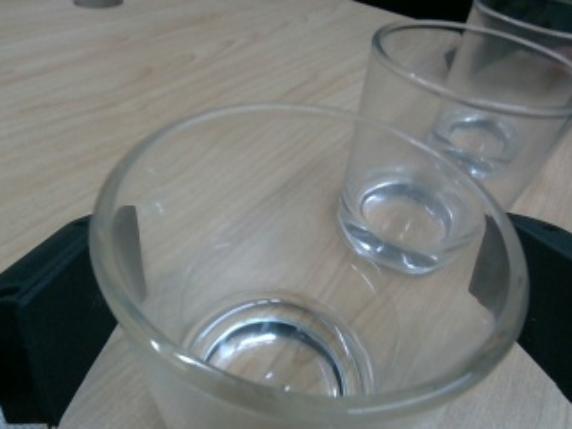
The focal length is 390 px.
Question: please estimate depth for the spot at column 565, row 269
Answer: 2.8 inches

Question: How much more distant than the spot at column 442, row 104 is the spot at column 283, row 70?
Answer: 7.6 inches

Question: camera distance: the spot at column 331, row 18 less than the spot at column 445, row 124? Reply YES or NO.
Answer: NO

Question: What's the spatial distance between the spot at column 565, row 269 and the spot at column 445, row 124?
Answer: 2.5 inches

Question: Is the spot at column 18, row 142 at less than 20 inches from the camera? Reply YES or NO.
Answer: YES

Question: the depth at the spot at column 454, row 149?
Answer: 5.0 inches

